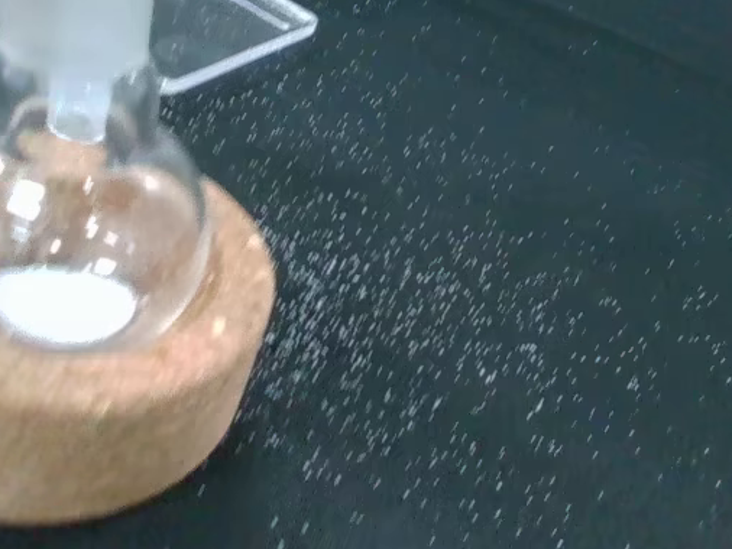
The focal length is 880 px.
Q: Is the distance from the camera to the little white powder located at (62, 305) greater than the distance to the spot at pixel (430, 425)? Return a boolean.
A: False
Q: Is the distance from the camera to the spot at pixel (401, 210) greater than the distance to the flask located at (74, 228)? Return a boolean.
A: True
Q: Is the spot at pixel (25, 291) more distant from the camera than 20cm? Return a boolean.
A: False
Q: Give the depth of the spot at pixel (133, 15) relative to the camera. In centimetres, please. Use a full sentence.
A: The distance from the camera to the spot at pixel (133, 15) is 13.4cm.
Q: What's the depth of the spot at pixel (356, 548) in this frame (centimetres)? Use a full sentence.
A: Seen from the camera, the spot at pixel (356, 548) lies at a depth of 17.3cm.
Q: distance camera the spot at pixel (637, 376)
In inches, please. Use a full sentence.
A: Measured from the camera, the spot at pixel (637, 376) is 9.5in away.
